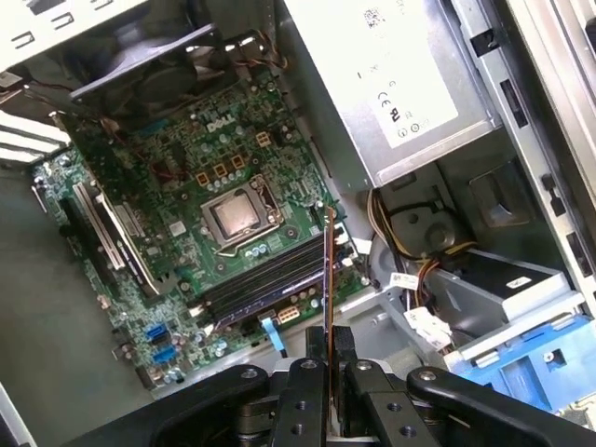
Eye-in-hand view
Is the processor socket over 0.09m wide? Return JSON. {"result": false}
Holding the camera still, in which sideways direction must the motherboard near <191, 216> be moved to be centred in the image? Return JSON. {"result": "right"}
